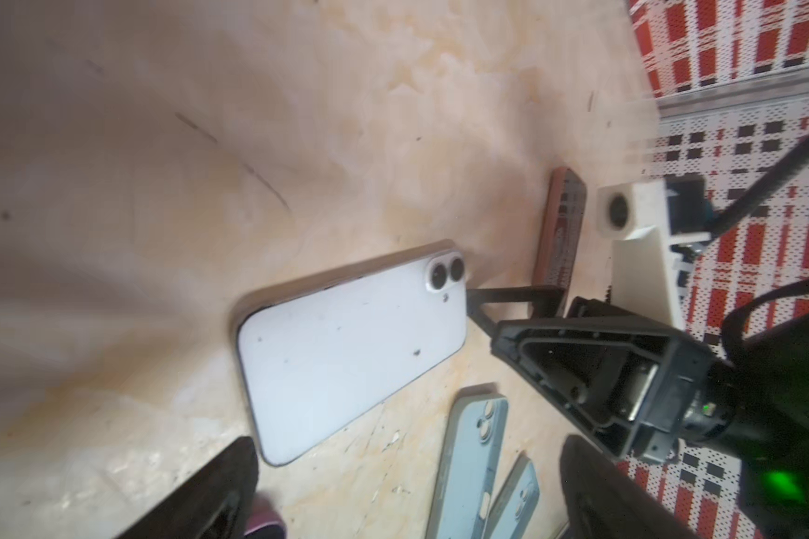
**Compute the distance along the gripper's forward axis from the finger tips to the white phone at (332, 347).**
Approximately 6.4 cm.

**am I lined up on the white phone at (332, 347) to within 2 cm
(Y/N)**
N

